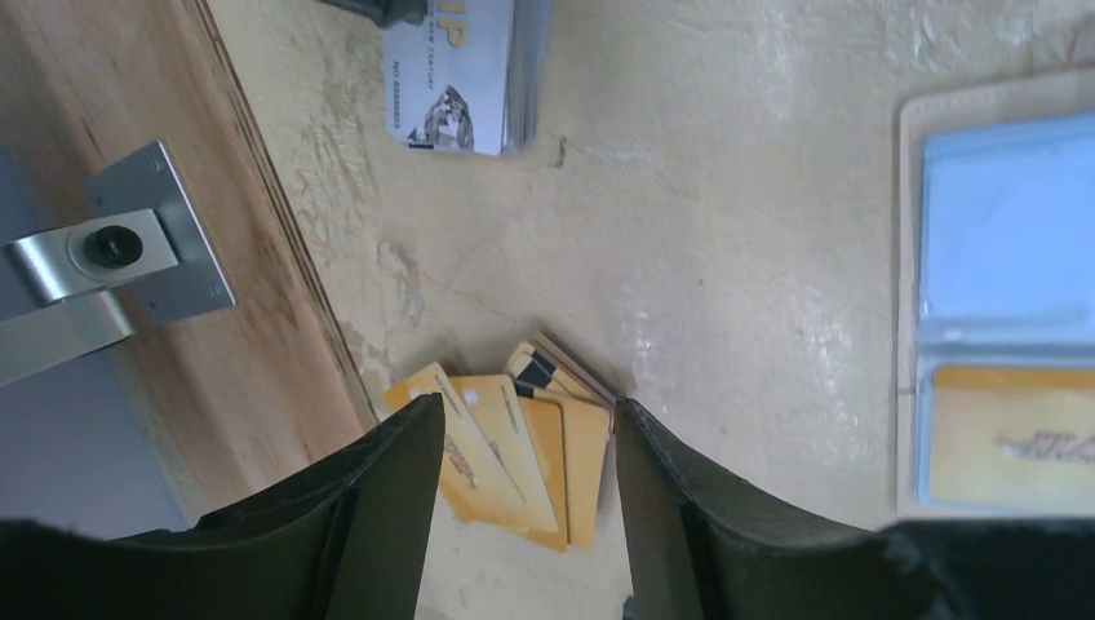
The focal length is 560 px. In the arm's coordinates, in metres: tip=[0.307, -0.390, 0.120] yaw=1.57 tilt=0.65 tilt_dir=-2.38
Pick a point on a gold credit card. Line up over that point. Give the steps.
Gold credit card: at (1013, 413)
Spot straight below the gripper: (648, 290)
Offset right in the image ≈ 0.133 m
Offset up in the image ≈ -0.024 m
Image right, in the arm's axes = (cos(yaw), sin(yaw)) = (cos(1.57), sin(1.57)) = (0.001, 1.000)
Image up, in the arm's axes = (-sin(yaw), cos(yaw)) = (-1.000, 0.001)
Move = offset right × image right + offset up × image up = 0.133 × (0.001, 1.000) + (-0.024) × (-1.000, 0.001) = (0.024, 0.133) m
Goal = tip + move = (0.307, -0.390) + (0.024, 0.133) = (0.331, -0.257) m
Distance to move = √(0.024² + 0.133²) = 0.135 m
Lined up to begin with (within 0.02 m)? 0.135 ≥ 0.02, so no
